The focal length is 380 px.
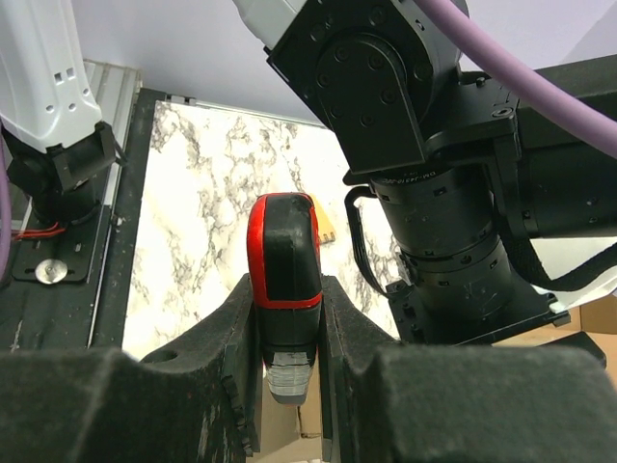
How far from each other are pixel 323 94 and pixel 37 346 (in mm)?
387

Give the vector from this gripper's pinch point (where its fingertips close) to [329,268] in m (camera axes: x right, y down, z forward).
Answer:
(0.031, 0.029, 0.384)

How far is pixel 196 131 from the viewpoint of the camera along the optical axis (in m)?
0.596

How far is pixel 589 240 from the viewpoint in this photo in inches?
6.75

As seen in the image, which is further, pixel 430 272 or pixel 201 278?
pixel 201 278

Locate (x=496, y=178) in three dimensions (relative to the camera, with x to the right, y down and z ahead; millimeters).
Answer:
(79, -24, 160)

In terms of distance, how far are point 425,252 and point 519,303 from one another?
6.9 cm

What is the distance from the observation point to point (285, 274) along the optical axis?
8.9 centimetres

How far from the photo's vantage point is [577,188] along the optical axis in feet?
0.472

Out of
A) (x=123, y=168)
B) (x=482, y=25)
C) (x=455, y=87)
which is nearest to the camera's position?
(x=455, y=87)

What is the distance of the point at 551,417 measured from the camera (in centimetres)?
3.0

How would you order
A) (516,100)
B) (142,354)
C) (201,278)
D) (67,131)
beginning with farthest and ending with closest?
1. (201,278)
2. (142,354)
3. (67,131)
4. (516,100)

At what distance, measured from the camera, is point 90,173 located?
0.377 meters

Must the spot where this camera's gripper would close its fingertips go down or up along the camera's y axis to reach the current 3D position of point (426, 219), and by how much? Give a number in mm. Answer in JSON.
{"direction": "up", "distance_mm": 27}

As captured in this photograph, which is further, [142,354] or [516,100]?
[142,354]

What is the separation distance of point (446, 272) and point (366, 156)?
0.082m

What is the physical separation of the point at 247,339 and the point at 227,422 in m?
0.022

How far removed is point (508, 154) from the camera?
0.150 metres

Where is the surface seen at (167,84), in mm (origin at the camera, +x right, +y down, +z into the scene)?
(-251, -260, 652)

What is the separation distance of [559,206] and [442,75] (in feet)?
0.232

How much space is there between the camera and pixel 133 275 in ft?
1.442

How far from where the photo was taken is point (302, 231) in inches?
3.38

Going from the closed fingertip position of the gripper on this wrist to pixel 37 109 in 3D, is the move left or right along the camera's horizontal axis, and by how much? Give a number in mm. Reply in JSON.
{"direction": "left", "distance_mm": 215}

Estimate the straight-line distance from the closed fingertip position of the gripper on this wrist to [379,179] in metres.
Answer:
0.071

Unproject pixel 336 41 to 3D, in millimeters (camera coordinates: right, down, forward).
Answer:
(9, -72, 140)

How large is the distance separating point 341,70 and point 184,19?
0.536 metres

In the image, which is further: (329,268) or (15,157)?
(329,268)
